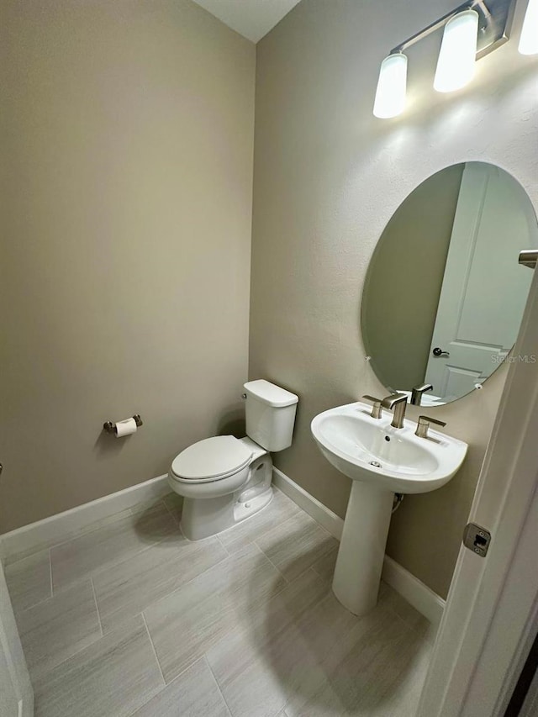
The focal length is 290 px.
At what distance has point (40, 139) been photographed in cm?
121

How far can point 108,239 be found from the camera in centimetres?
143

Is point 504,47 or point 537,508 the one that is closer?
point 537,508

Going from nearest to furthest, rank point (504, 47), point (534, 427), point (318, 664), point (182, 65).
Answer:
point (534, 427) < point (504, 47) < point (318, 664) < point (182, 65)

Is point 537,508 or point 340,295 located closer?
point 537,508

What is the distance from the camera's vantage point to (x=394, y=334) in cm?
128

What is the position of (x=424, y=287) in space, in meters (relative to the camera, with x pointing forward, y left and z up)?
(1.18, -0.63, 0.28)

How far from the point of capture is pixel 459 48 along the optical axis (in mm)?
870

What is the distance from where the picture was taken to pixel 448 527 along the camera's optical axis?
1.15 metres

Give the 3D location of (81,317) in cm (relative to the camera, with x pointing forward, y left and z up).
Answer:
(143, 91, 20)

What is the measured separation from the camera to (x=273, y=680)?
1.04 metres

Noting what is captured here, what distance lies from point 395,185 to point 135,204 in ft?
3.97

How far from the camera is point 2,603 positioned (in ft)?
2.59

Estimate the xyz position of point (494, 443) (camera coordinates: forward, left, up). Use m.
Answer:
(0.48, -0.37, -0.14)

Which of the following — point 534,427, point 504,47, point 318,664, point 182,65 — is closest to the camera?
point 534,427

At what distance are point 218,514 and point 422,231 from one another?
1667 millimetres

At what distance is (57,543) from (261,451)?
1159mm

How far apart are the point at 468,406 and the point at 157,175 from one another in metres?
1.75

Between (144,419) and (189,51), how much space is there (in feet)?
6.37

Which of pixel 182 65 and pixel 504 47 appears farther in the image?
pixel 182 65

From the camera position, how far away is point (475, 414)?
103cm

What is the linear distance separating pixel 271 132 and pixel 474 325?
1491 millimetres

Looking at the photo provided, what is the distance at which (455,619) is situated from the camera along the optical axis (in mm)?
560
